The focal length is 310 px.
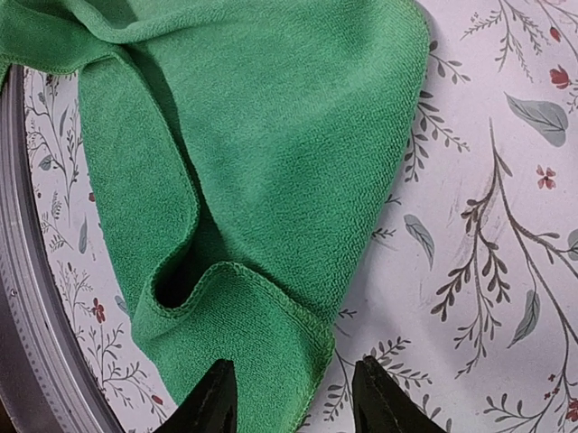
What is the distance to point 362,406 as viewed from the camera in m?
0.084

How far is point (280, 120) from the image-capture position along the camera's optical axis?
133mm

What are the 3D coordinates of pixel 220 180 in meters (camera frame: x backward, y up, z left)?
(-0.143, 0.016, 0.033)

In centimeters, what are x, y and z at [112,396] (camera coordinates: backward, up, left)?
(-19.8, -15.3, 15.0)

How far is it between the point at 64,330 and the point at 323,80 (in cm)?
31.1

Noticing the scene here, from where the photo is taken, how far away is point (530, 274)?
0.336 ft

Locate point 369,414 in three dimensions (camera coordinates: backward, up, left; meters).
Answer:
(-0.075, -0.059, -0.023)

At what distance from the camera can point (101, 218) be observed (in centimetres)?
17.3

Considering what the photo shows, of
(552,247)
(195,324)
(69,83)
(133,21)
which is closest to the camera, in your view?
(552,247)

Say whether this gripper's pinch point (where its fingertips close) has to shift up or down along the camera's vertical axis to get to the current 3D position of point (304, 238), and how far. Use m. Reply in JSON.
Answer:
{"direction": "up", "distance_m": 0.042}

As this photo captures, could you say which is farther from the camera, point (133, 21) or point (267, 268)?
point (133, 21)

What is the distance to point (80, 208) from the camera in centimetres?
19.8

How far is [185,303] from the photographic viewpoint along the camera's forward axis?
0.444 ft

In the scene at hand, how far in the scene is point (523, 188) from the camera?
4.06 inches

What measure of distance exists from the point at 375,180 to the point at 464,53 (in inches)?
2.90

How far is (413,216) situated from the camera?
121 mm

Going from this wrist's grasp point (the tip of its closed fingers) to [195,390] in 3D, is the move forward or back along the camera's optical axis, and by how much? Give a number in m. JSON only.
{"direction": "back", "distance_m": 0.022}

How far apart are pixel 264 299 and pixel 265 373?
0.040m

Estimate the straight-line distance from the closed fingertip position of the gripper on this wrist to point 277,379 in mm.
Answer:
47

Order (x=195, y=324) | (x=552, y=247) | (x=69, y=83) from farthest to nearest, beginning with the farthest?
(x=69, y=83) > (x=195, y=324) > (x=552, y=247)

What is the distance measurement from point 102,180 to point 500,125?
22.2 cm

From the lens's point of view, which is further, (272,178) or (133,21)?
(133,21)

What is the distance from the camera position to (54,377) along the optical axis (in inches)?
9.36

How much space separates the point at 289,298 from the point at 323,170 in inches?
2.14

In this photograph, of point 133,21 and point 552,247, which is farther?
point 133,21

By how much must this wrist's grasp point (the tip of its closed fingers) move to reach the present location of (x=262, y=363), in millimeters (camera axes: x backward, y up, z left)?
(-42, -19, 15)

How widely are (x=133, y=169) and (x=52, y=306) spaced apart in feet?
0.652
